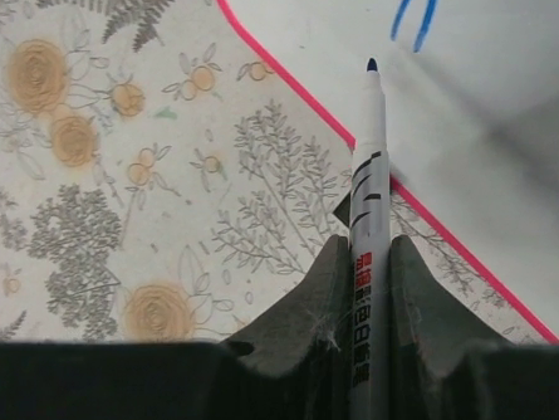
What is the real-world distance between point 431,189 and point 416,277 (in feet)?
0.356

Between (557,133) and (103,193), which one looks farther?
(103,193)

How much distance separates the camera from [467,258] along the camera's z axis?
0.717ft

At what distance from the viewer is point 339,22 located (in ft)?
0.609

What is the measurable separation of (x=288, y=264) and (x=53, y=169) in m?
0.142

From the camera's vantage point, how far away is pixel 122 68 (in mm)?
295

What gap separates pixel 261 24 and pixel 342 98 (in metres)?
0.047

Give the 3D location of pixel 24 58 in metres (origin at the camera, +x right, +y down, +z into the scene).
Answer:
(-0.136, -0.083, 0.316)

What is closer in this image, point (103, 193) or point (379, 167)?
point (379, 167)

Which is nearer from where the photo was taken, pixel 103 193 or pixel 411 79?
pixel 411 79

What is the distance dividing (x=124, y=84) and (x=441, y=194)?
179mm

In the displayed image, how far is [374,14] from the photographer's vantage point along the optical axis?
16.9 cm

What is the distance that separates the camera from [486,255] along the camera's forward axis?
207mm

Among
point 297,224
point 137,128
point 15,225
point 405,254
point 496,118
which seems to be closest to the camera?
point 405,254

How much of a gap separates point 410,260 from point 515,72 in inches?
2.56

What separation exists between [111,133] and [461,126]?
0.645 feet

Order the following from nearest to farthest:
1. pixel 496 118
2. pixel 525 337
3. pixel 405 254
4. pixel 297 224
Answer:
1. pixel 405 254
2. pixel 496 118
3. pixel 525 337
4. pixel 297 224

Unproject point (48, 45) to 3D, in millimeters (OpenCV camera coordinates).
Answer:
(-122, -88, 310)

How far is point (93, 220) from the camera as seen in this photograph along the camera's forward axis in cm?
31.1

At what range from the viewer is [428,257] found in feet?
0.810

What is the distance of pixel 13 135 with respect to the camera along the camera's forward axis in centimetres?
32.4

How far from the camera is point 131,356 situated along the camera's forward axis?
3.5cm

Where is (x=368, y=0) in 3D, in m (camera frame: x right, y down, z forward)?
(0.028, -0.066, 0.167)
